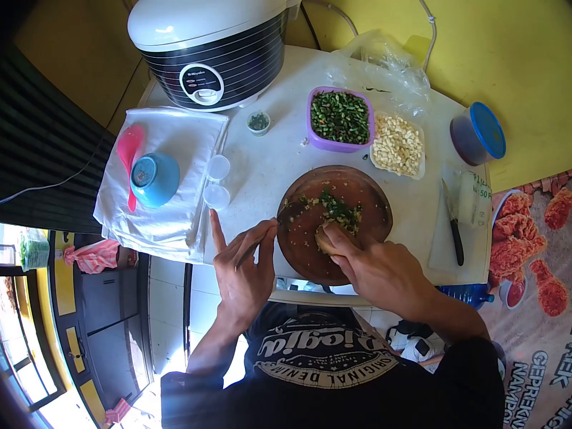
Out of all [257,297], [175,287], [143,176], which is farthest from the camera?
[175,287]

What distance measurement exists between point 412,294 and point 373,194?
19.4 centimetres

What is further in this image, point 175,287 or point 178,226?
point 175,287

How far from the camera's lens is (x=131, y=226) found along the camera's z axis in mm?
339

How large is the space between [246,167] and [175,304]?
3.993 ft

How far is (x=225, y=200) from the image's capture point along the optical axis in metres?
0.357

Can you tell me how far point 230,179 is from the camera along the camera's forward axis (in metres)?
0.369

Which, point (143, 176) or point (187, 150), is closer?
point (143, 176)

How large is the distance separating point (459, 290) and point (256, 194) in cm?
146.8

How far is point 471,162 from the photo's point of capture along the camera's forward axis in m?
0.402

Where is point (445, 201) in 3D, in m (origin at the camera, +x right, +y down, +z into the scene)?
(0.340, -0.028, 0.379)

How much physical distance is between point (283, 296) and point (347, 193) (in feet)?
0.698

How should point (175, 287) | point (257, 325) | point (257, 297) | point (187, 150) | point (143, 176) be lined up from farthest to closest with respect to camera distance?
point (175, 287) > point (257, 325) > point (187, 150) > point (143, 176) > point (257, 297)

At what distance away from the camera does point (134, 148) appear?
1.126 ft

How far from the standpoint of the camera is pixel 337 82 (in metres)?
0.362

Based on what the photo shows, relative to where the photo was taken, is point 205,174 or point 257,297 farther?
point 205,174

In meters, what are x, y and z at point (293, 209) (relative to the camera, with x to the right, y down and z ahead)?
(0.012, -0.008, 0.340)

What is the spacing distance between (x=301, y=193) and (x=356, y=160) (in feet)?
0.428

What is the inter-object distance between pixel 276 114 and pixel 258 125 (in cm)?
5.6

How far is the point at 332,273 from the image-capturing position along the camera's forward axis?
345mm

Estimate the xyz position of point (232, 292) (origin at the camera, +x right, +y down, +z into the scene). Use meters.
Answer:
(-0.064, 0.090, 0.241)

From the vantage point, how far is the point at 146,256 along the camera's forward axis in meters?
1.134

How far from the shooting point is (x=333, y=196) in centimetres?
35.6
